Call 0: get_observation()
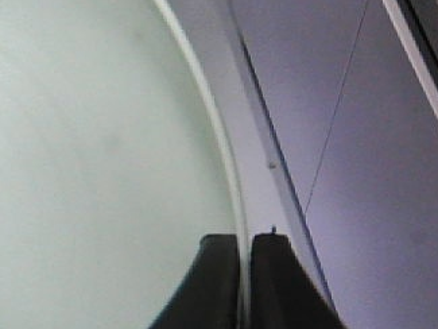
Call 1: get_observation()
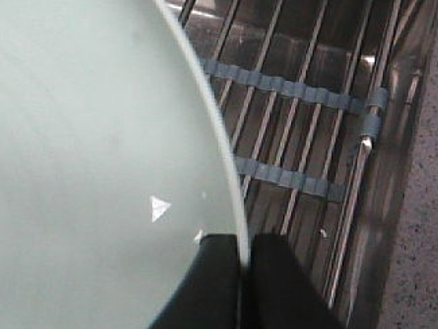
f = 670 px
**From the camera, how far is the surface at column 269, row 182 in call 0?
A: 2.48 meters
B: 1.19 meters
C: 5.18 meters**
B

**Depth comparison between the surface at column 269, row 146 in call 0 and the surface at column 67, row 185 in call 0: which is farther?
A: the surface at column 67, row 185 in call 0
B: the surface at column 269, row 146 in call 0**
B

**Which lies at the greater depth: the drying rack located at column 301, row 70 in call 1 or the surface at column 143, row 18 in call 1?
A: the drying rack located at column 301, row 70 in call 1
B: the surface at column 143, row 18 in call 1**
A

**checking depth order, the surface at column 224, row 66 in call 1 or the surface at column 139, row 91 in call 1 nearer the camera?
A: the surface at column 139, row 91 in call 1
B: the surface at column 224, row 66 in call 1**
A

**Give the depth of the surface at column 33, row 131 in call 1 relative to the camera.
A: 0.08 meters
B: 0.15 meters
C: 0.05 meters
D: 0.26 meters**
B

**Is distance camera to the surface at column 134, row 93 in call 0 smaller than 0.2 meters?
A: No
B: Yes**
B

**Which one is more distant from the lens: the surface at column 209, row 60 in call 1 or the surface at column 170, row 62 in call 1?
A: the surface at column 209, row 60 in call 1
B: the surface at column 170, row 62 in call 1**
A

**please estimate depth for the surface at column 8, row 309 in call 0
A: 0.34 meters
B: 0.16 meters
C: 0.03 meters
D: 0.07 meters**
B

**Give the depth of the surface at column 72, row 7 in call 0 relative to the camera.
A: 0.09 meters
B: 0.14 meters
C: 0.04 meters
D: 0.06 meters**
B

